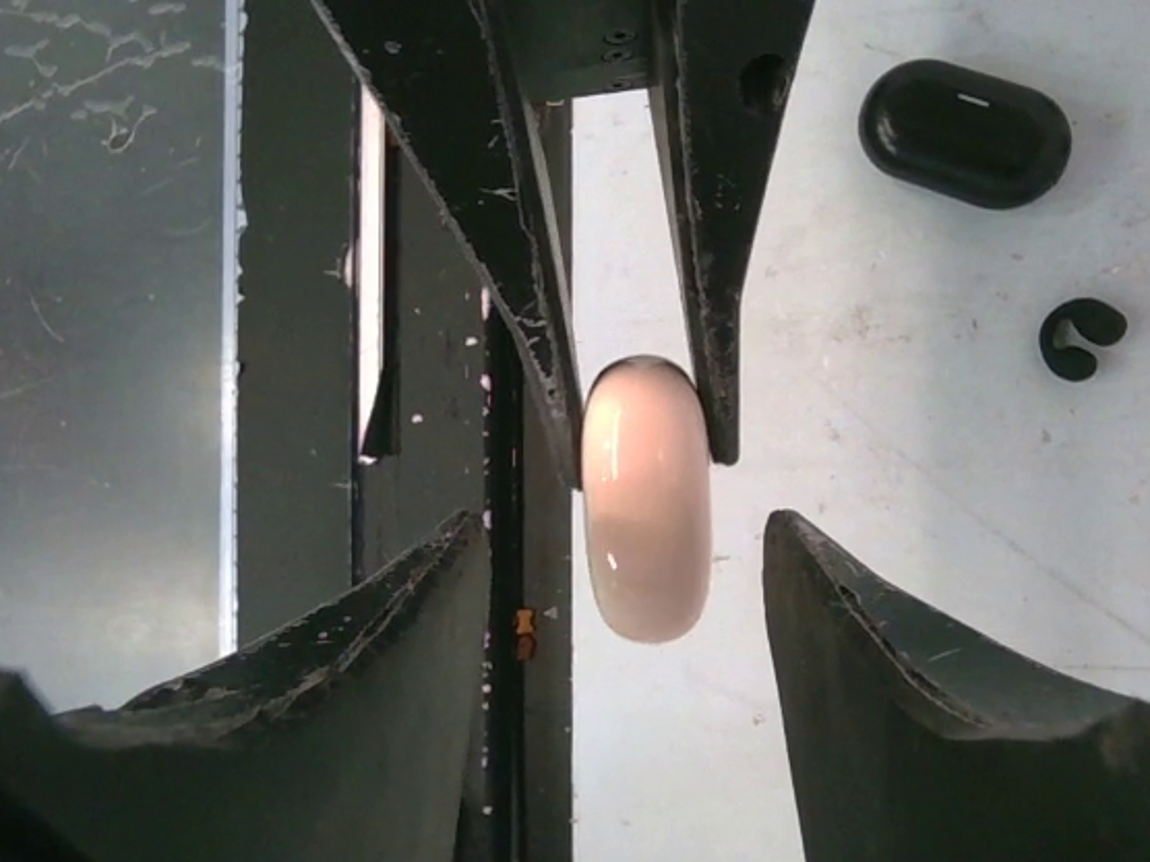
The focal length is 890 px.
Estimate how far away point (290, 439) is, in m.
0.375
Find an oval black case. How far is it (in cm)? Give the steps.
Location: (962, 131)
Endpoints: (864, 100), (1064, 167)
Size in pixels = √((1064 - 864)² + (167 - 100)²) = 211 px
True size ≈ 6.6 cm
Depth = focal length × true size / size in pixels = 890 × 6.6 / 211 = 27.8 cm
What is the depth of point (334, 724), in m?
0.073
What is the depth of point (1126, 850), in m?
0.046
